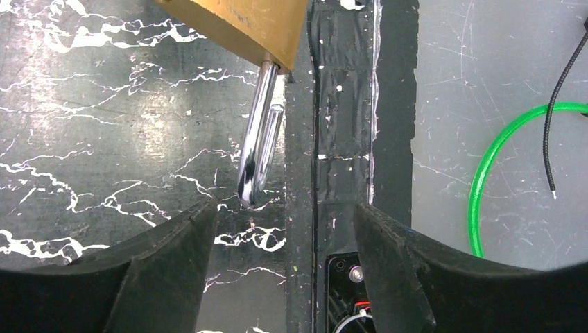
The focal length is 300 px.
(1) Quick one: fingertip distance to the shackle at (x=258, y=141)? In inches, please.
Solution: ~1.7 inches
